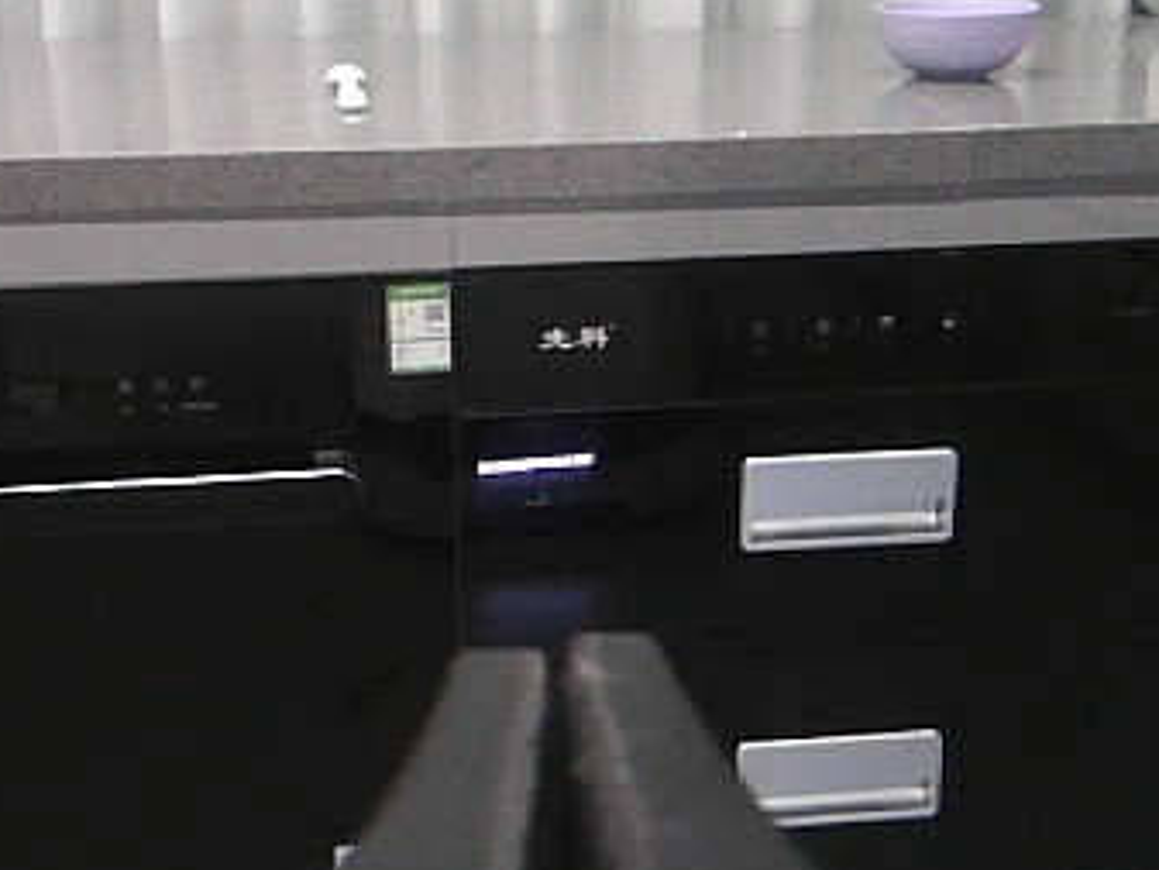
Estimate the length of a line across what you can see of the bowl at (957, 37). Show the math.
True size ~ 11.6 cm
Edge pixels: (882, 37), (1030, 37)
Size in the image = 1030 - 882 = 148 px
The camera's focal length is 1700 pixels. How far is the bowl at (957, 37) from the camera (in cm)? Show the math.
Distance = focal length * true size / size in the image = 1700 * 11.6 / 148 = 133.2 cm
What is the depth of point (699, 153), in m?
1.168
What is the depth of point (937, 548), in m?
1.290
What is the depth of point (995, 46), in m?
1.364
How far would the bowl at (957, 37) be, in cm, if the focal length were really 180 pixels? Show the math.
Distance = focal length * true size / size in the image = 180 * 11.6 / 148 = 14.1 cm
